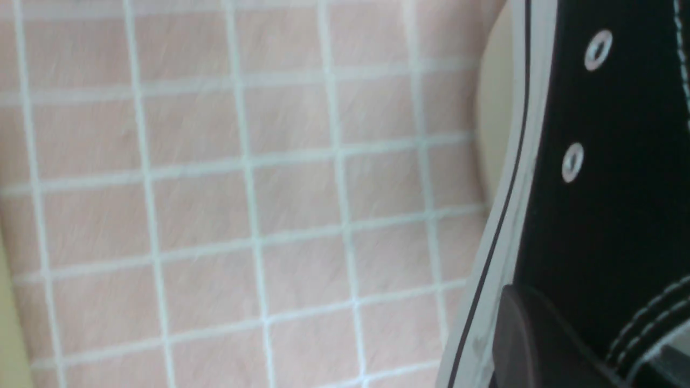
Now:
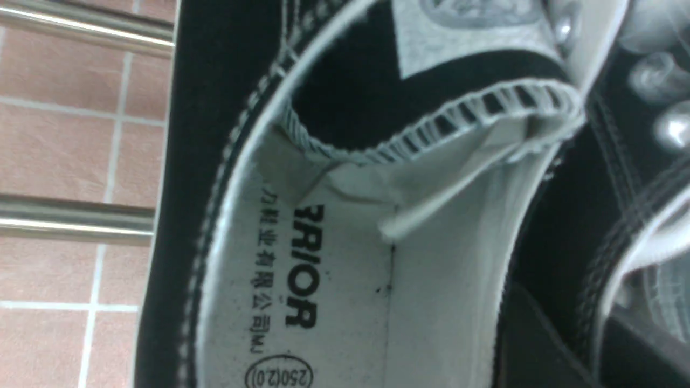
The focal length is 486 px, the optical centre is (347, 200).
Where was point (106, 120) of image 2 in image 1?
out of view
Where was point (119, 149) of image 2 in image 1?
out of view
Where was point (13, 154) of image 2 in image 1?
out of view
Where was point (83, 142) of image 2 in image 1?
out of view
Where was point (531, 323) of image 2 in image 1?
on the gripper
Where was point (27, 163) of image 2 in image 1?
out of view
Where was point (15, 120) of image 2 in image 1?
out of view
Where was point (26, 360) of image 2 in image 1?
out of view
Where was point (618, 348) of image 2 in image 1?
on the gripper
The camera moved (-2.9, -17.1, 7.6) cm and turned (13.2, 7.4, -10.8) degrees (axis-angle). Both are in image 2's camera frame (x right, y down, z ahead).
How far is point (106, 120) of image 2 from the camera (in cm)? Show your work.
Same point in image 1: out of view, so can't triangulate
Estimated depth ≈ 21.1 cm
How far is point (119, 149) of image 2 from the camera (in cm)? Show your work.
Same point in image 1: out of view, so can't triangulate
Estimated depth ≈ 21.0 cm
